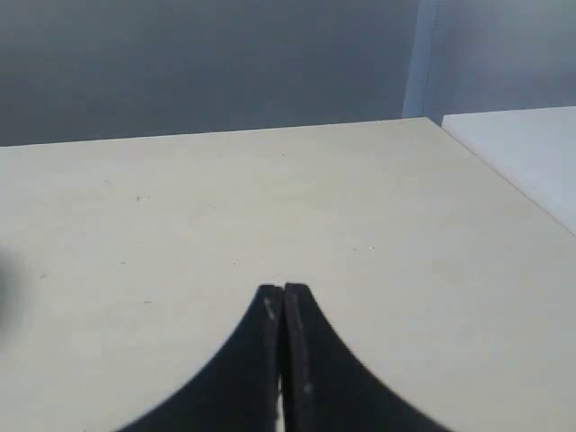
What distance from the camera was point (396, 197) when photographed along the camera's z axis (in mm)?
538

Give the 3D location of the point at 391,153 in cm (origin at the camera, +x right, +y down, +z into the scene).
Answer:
(15.2, -6.5, 63.9)

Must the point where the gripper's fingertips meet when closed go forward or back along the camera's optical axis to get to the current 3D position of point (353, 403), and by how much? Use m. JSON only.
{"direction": "back", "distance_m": 0.054}

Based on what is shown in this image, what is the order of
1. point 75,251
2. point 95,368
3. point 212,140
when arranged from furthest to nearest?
point 212,140
point 75,251
point 95,368

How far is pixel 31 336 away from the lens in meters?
0.350

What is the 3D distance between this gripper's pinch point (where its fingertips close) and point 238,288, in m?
0.288

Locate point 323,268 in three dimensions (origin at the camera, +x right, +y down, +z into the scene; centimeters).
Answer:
(3.5, 6.7, 42.5)

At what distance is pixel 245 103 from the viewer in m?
0.887

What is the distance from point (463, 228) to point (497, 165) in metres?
0.186

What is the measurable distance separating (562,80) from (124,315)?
3.083 ft

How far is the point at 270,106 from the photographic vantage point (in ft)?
2.947

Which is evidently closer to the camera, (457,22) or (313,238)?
(313,238)

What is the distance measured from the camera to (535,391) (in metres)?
0.320

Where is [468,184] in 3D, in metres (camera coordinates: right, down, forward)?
(0.232, -0.019, 0.570)

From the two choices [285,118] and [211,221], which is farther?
[285,118]

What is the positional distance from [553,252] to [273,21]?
0.607m

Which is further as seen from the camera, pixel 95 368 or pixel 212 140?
pixel 212 140

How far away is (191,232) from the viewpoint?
0.468m

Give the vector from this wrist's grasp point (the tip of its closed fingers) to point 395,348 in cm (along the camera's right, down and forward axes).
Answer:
(8.6, 8.5, 22.8)

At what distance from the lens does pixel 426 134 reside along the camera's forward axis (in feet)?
2.289

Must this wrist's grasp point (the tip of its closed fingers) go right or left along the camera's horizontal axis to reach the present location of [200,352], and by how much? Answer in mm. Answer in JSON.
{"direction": "left", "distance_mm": 66}

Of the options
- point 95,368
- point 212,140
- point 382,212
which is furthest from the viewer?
point 212,140

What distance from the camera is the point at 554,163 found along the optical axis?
0.623m

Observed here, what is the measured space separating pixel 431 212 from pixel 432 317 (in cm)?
16.4

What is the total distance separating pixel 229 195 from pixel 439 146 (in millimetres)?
334

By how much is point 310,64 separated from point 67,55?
44.1 cm

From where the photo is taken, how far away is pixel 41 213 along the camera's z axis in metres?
0.491
